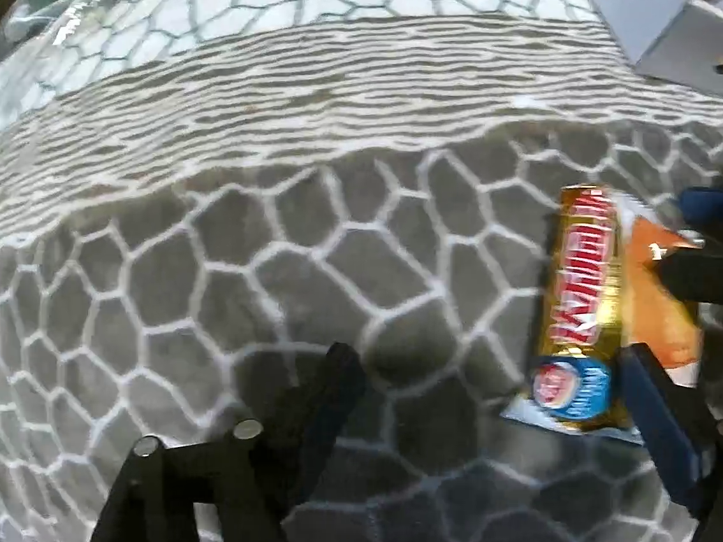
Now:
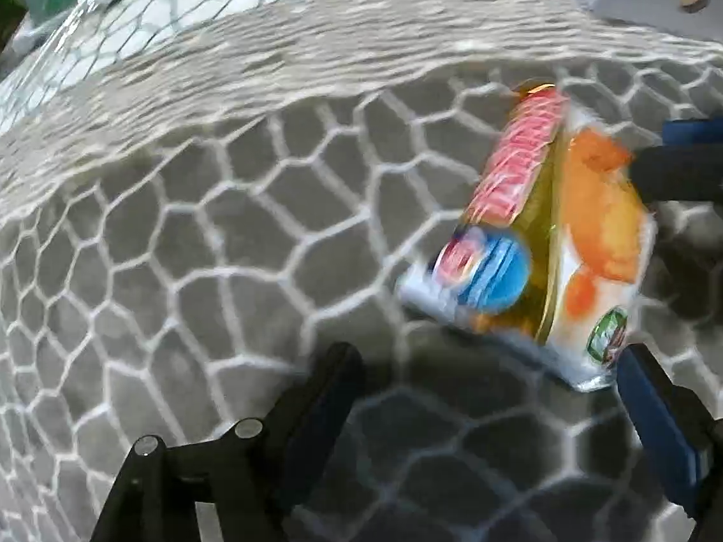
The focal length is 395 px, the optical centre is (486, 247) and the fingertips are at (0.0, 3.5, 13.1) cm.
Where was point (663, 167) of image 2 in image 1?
[703, 270]
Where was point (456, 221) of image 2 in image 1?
[528, 302]
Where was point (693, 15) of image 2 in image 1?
out of view
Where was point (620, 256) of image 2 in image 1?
[683, 348]
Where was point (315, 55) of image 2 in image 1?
[366, 98]
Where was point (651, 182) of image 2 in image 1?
[694, 282]
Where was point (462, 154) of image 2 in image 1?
[528, 228]
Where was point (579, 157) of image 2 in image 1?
[637, 260]
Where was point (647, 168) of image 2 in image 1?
[690, 268]
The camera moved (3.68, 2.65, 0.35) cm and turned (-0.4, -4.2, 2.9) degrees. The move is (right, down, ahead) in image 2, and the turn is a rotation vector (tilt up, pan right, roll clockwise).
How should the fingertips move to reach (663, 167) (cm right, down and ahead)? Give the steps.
Same point in image 1: (703, 270)
Lens distortion: too large to triangulate
Depth ~ 11.9 cm
Right of the camera ~ 5.8 cm
Down from the camera ~ -2.7 cm
From the fingertips = (right, down, depth) - fingertips = (5.8, -2.7, 11.9) - (0.0, 3.5, 13.1) = (5.8, -6.2, -1.2) cm
If I closed now, would that point be between the fingertips? no
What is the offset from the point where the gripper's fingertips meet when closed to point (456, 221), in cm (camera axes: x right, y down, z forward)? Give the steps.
Same point in image 1: (528, 302)
Lens distortion: small
Corrected for the turn = (528, 302) rotated by (0.4, 4.2, -2.9) degrees = (560, 297)
Disparity in x = 560 - 456 = 104 px
Pixels from centre = 560 - 486 = 74 px
Depth = (focal length * move right - pixels from centre * move ahead) / disparity = (395 * 3.68 - 74 * 0.35) / 104 = (1453.6 - 25.9) / 104 = 1427.7 / 104 = 13.7 cm
Right of the camera = (x - centre x) * depth / focal length = (456 - 486) * 13.7 / 395 = -1.0 cm
Down from the camera = (y - centre y) * depth / focal length = (221 - 247) * 13.7 / 395 = -0.9 cm
From the fingertips = (right, down, depth) - fingertips = (-1.0, -0.9, 13.7) - (0.0, 3.5, 13.1) = (-1.0, -4.4, 0.6) cm
If I closed now, would that point be between the fingertips? no
